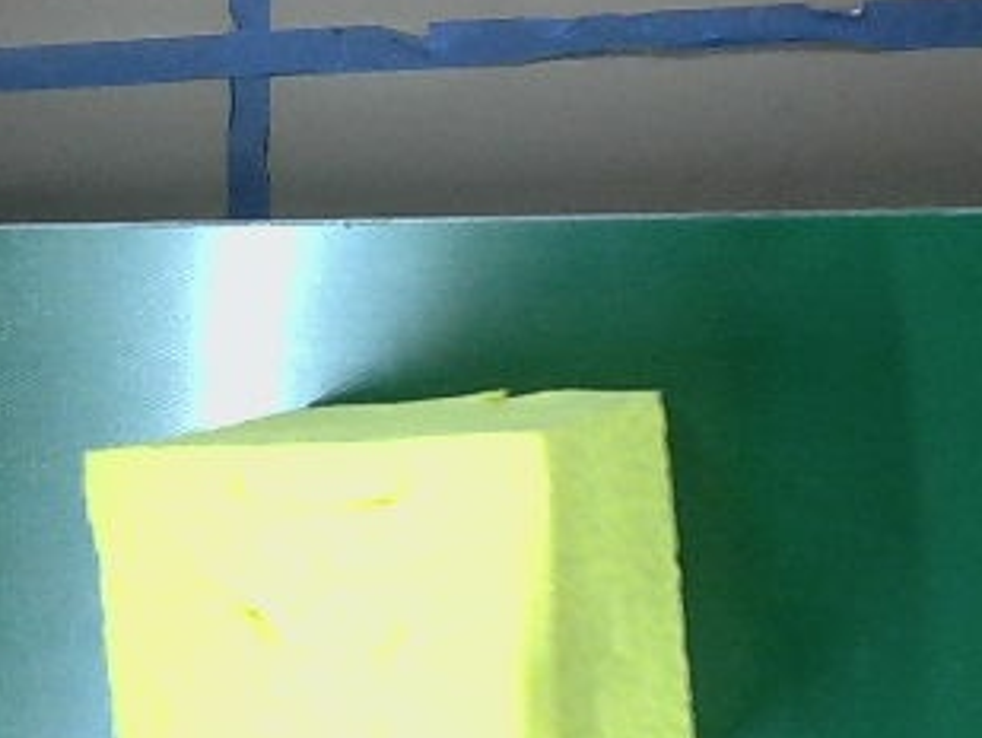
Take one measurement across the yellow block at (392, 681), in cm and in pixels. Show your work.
Real span ≈ 7.9 cm
Edges: (117, 708), (683, 654)
Apparent span = √((683 − 117)² + (708 − 654)²) = 569 px
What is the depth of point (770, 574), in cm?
21.9
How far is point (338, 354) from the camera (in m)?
0.238
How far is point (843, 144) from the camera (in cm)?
28.6
